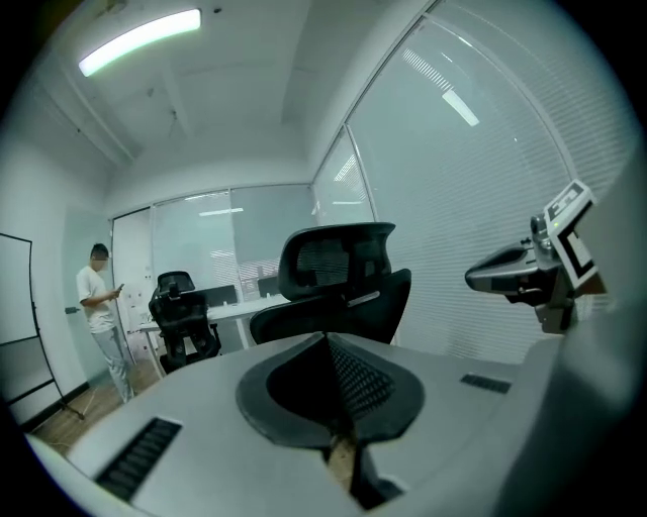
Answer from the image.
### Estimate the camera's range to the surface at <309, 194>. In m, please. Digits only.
2.44

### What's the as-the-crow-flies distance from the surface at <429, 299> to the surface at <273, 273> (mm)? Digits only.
1865

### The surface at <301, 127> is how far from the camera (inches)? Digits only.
97

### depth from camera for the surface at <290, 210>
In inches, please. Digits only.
90

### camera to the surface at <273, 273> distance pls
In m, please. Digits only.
2.09

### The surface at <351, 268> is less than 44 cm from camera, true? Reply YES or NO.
YES.

